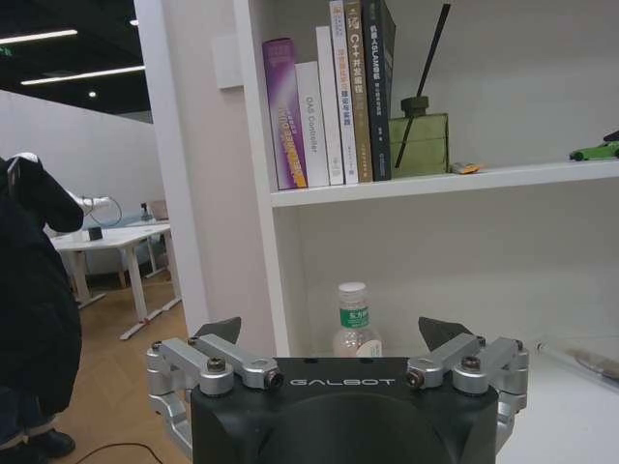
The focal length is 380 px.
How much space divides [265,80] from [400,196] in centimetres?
32.8

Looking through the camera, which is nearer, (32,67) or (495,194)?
(495,194)

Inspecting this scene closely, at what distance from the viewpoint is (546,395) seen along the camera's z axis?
569mm

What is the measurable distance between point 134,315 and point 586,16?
11.583 feet

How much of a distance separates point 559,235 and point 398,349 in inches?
14.41

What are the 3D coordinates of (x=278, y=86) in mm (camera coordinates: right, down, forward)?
(-45, -205, 518)

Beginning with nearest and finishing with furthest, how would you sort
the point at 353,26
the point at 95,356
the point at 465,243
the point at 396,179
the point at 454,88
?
the point at 353,26 < the point at 396,179 < the point at 454,88 < the point at 465,243 < the point at 95,356

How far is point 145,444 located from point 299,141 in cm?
172.3

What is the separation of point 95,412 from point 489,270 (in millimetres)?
2096

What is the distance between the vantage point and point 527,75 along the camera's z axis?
649 mm

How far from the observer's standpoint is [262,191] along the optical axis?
1.596 feet

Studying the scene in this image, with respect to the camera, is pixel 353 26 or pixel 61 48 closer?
pixel 353 26

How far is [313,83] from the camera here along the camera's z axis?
51.2 cm

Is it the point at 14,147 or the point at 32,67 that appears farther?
the point at 32,67

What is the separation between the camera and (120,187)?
4722 mm

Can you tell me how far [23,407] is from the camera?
1.60m

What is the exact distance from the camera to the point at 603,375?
1.906ft

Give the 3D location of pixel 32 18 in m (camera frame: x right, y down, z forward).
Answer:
(-3.774, -2.960, 5.140)

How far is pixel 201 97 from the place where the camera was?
71.5 cm

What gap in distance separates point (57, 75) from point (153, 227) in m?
3.47

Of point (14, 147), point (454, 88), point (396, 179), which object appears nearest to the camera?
point (396, 179)

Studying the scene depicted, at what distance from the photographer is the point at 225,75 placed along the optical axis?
27.61 inches

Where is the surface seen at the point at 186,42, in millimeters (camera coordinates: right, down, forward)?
(-230, -361, 700)
